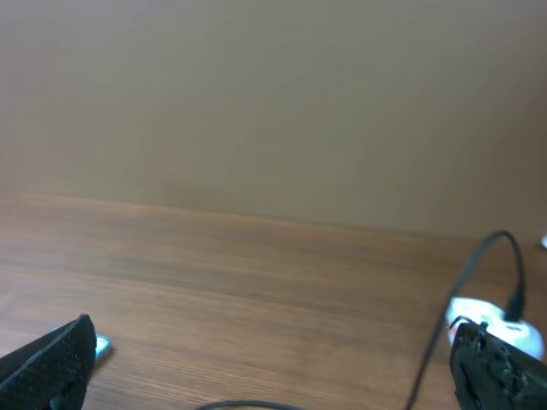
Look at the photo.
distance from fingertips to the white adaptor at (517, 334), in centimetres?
32.1 centimetres
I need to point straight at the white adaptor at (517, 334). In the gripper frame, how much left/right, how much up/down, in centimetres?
right: 21.2 centimetres; down: 16.6 centimetres
